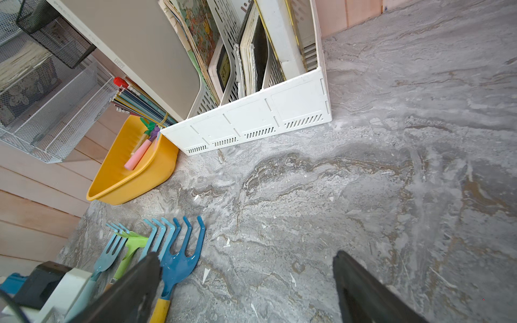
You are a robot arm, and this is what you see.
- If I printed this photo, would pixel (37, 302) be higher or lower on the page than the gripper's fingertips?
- lower
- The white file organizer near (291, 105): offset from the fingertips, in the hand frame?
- 66 mm to the right, 32 mm up, 225 mm forward
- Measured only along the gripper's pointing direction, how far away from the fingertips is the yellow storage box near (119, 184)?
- 269 mm
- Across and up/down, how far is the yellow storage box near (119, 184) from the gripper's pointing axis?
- 287 mm to the left, 137 mm down
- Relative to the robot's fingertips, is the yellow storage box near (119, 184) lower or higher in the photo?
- higher
